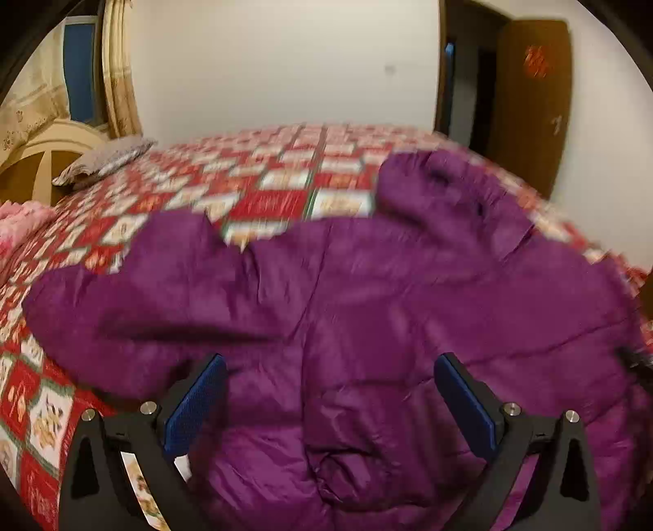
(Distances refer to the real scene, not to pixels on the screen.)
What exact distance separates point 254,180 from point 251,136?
515 mm

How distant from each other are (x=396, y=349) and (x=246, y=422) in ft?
0.289

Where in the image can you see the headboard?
(36, 163)

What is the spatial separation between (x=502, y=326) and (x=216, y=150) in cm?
74.2

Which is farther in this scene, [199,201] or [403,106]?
[403,106]

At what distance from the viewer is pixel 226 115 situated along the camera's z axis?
4.466 ft

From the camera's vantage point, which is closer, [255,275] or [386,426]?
[386,426]

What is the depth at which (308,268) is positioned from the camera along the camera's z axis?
0.177m

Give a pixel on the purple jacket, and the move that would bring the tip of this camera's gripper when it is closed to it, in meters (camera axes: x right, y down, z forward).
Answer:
[367, 311], offset (0.025, -0.018, 0.024)

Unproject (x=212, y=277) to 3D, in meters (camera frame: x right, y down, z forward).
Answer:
(-0.070, -0.003, 0.144)

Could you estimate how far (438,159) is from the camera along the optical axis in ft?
1.121

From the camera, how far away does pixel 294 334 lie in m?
0.137

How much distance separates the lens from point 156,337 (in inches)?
4.67

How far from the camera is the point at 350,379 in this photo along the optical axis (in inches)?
4.76

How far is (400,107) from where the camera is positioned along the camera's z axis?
1464mm

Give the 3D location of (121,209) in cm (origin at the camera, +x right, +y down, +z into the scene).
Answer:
(-40.8, -14.6, 36.1)

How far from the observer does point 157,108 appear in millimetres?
1167

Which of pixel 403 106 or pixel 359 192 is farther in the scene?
pixel 403 106

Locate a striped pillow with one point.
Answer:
(107, 157)

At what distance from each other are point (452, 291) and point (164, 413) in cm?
18.2
